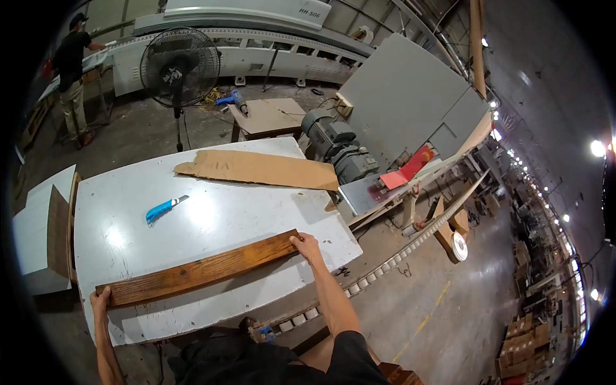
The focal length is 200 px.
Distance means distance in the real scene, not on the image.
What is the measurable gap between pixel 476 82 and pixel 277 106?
2.303 m

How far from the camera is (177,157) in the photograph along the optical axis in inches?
27.57

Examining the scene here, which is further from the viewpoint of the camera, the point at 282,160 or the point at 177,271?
the point at 282,160

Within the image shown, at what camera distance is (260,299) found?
55.3 cm

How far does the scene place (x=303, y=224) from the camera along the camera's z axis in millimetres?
778

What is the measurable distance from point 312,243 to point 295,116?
111.2cm

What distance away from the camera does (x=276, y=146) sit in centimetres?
96.0

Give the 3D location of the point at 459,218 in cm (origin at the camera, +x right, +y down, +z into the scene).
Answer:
(241.8, 40.8, 272.7)

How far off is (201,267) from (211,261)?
3.6cm

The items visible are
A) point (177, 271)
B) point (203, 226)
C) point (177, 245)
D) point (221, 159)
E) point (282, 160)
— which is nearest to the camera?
point (177, 271)

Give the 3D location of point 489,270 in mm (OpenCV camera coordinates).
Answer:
(3691, 1624, 2790)

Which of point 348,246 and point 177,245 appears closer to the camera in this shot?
point 177,245

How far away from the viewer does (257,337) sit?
1.329ft

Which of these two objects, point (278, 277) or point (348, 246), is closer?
point (278, 277)

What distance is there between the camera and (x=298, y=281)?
640 millimetres

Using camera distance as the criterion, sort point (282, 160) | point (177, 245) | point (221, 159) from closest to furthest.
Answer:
1. point (177, 245)
2. point (221, 159)
3. point (282, 160)

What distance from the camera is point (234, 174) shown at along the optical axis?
750 mm

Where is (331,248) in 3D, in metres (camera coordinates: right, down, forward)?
(0.060, 0.216, 0.771)

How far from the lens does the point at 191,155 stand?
0.729m

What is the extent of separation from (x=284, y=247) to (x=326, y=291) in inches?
9.23

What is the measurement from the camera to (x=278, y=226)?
2.397 ft

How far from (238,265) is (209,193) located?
1.041 ft

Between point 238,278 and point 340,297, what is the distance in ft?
1.103
